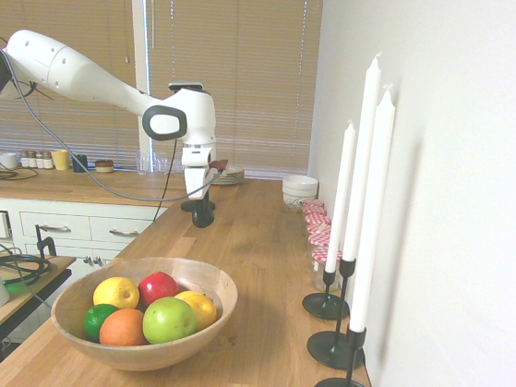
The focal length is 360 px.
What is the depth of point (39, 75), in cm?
80.6
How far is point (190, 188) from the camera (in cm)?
86.6
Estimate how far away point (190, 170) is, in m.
0.86
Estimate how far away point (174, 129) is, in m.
0.86
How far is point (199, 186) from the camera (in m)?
0.86
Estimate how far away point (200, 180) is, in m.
0.86
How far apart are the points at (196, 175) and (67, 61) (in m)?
0.37
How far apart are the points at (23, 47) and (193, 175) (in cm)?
45.1
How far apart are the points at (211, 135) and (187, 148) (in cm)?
6.7
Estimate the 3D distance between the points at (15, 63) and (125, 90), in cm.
23.7
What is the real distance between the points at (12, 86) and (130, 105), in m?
0.26
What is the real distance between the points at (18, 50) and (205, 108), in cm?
41.6
